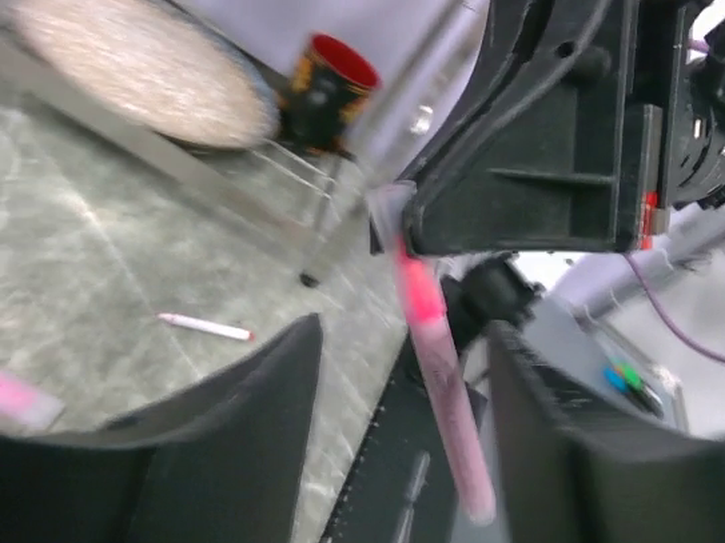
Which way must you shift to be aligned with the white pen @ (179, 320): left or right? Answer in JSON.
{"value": "left"}
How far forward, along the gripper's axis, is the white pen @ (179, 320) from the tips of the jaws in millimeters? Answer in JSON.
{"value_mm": 166}
